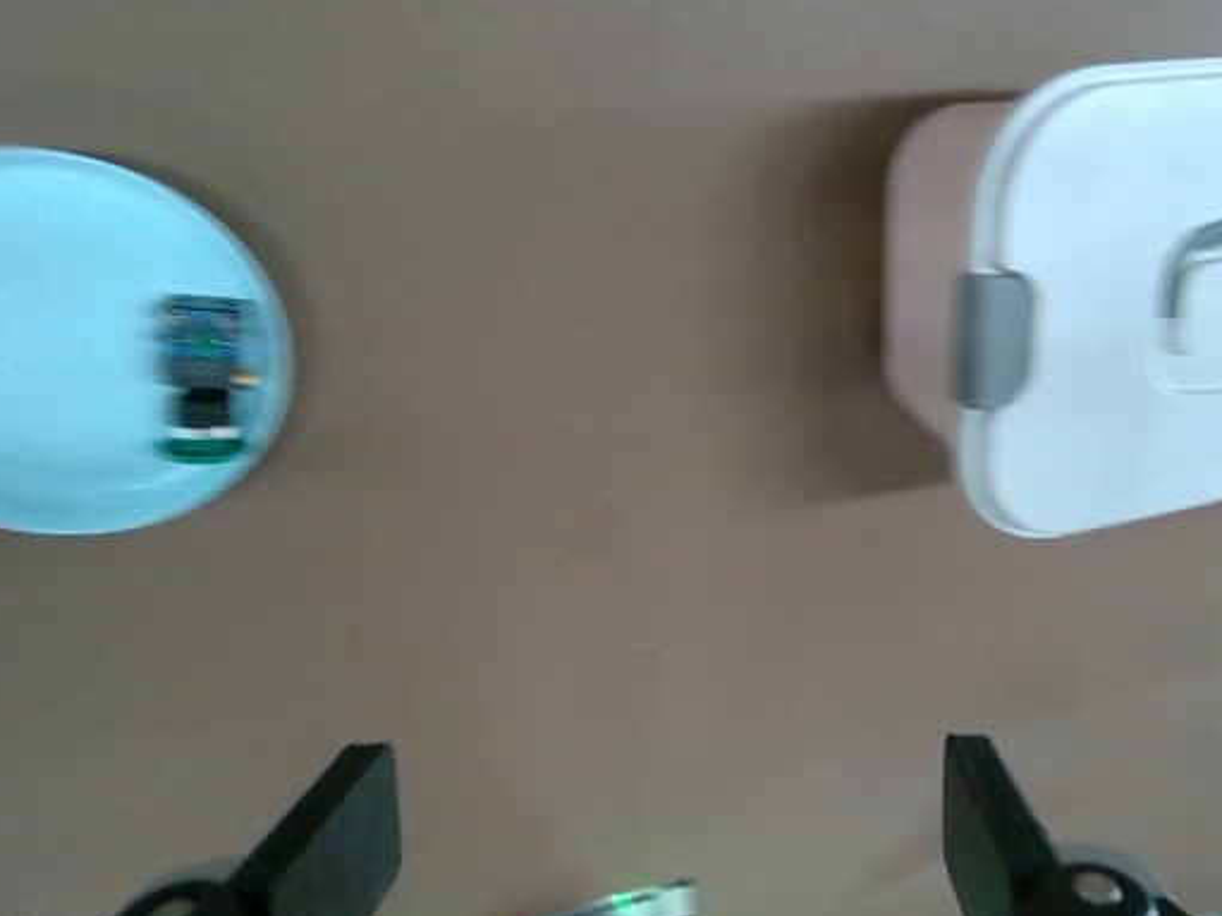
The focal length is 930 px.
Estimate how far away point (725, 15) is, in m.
0.491
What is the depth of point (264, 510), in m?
0.497
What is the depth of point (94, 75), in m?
0.411
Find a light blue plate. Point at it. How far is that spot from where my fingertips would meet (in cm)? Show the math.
Where the fingertips would meet: pixel (676, 755), depth ≈ 16.4 cm
Light blue plate: pixel (75, 245), depth ≈ 42.7 cm
Ahead = object depth - fingertip depth = 42.7 - 16.4 = 26.3 cm
Right of the fingertips ≈ -29.6 cm
Down from the fingertips ≈ -13.7 cm
Distance = √(ahead² + right² + down²) = √(26.3² + (-29.6)² + (-13.7)²) = 41.9 cm
